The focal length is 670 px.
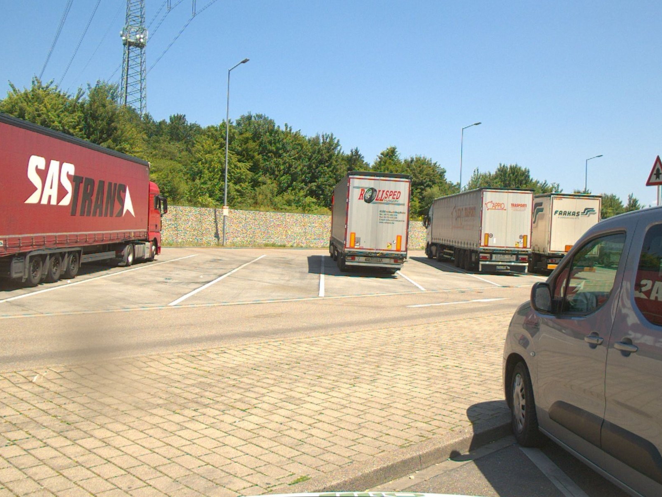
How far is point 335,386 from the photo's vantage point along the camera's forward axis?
6613 millimetres

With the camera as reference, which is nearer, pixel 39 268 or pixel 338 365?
pixel 338 365

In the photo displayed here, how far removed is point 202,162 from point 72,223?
106ft

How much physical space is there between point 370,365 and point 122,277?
15488 millimetres

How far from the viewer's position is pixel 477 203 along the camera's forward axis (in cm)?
3270

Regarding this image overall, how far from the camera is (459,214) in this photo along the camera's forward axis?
36.9 metres

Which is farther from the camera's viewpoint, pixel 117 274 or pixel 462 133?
pixel 462 133

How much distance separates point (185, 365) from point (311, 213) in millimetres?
49814

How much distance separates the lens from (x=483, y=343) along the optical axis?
9.60 m

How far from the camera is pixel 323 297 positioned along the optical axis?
1908cm

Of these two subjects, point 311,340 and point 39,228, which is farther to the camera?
point 39,228

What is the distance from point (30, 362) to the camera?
7.88 meters

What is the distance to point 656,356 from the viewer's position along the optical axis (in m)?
3.33

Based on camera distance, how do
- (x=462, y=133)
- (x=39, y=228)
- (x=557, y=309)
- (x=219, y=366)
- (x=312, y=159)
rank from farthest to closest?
(x=462, y=133) > (x=312, y=159) > (x=39, y=228) > (x=219, y=366) > (x=557, y=309)

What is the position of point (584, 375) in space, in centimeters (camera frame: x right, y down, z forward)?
(158, 75, 415)

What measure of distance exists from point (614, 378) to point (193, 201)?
47.8 m

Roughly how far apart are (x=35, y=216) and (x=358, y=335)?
36.5 ft

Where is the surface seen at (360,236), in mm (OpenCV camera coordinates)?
(1169, -442, 26694)

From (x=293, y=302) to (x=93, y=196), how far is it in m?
8.66

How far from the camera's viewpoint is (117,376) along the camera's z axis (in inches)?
264

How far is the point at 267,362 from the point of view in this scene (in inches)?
300

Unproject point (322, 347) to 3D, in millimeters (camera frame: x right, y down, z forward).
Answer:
(-114, 1235, 8765)

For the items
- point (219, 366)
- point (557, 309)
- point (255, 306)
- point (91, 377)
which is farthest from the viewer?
point (255, 306)
